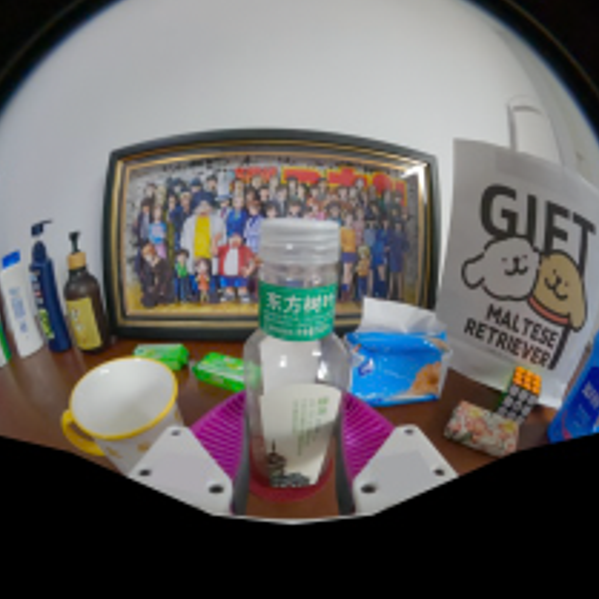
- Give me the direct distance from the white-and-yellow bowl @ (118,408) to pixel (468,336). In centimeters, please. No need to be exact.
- It's about 43 centimeters.
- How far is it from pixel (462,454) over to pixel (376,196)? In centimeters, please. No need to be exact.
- 40 centimeters
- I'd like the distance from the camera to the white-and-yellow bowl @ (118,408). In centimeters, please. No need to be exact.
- The depth is 16 centimeters.
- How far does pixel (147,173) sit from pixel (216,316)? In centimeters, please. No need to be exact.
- About 28 centimeters, straight-line.
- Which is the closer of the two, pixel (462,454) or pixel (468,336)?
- Pixel (462,454) is nearer the lens.
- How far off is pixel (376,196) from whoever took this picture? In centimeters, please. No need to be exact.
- 39 centimeters.
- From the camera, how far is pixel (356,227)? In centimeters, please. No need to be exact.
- Around 39 centimeters.
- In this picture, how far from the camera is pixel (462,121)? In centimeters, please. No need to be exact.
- Somewhere near 40 centimeters.
